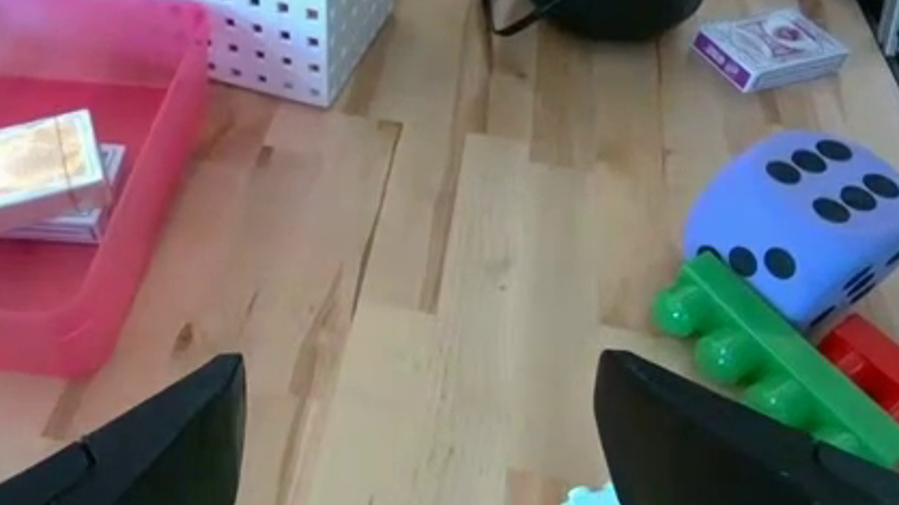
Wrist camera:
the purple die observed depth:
32 cm
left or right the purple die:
right
